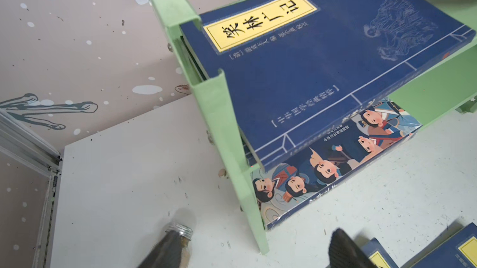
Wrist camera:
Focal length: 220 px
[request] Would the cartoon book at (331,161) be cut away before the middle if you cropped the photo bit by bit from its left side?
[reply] no
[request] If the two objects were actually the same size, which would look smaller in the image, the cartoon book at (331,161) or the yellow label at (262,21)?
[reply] the cartoon book
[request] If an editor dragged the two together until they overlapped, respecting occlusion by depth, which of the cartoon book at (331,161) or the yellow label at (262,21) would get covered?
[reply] the cartoon book
